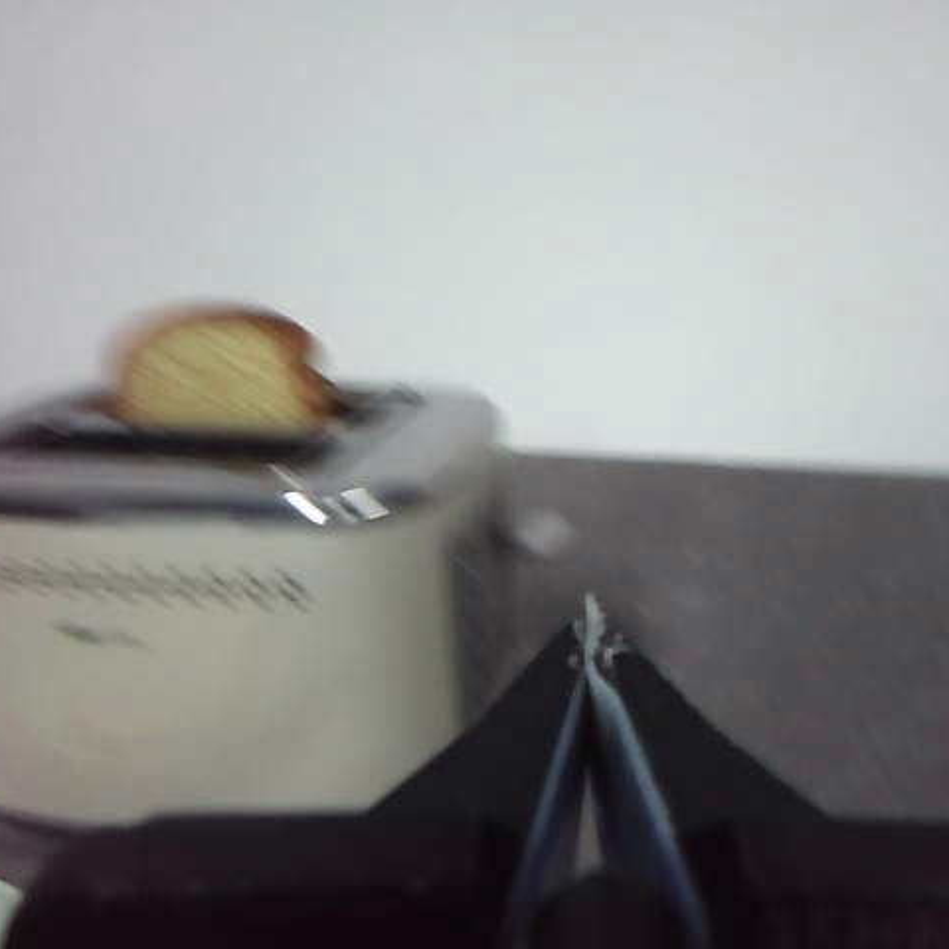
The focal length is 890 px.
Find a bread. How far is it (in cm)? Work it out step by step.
Position in the image: (208, 366)
Endpoints: (117, 364), (314, 373)
Apparent size = √((314 − 117)² + (373 − 364)²) = 197 px
Actual size ≈ 9.4 cm
Distance = focal length × actual size ÷ apparent size = 890 × 9.4 ÷ 197 = 42.5 cm
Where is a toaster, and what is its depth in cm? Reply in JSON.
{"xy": [200, 621], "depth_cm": 33.5}
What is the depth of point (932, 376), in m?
0.76
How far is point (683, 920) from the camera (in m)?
0.07
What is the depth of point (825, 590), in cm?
61.0
